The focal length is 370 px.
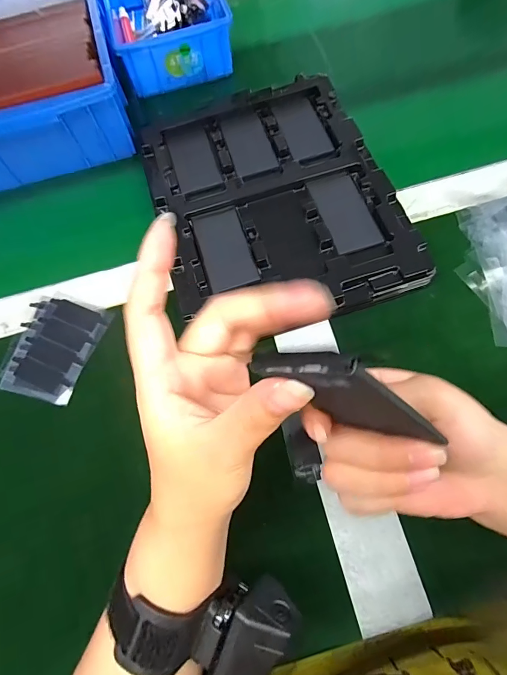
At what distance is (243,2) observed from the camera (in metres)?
0.694

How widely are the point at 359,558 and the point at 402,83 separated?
87.1 cm

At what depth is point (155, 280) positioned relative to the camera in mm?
166

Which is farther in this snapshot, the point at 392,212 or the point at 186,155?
the point at 186,155

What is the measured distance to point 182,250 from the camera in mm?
341

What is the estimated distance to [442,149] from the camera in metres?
0.795

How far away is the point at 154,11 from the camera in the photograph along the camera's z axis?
0.466 metres

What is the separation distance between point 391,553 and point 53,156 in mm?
478

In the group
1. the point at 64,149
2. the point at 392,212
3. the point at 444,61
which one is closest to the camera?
the point at 392,212

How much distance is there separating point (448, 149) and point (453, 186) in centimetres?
52.5

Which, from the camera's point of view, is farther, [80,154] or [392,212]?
[80,154]

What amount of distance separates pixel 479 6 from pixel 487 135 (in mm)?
202

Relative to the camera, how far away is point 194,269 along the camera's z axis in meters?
0.336

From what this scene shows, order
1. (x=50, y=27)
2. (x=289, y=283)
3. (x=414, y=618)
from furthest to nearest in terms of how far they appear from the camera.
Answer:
1. (x=50, y=27)
2. (x=414, y=618)
3. (x=289, y=283)

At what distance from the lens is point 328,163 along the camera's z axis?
1.206ft

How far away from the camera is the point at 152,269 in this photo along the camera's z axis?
0.164 metres

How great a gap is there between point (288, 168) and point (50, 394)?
0.307 meters

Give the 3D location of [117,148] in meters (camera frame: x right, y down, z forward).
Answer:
(-0.147, -0.204, 0.404)

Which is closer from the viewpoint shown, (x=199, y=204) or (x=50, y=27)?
(x=199, y=204)

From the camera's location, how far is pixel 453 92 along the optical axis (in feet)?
2.336

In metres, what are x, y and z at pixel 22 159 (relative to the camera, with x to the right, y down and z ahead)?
(-0.241, -0.186, 0.390)

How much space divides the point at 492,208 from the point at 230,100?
0.970ft

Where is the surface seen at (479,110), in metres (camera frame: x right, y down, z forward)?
(0.418, -0.421, 0.693)
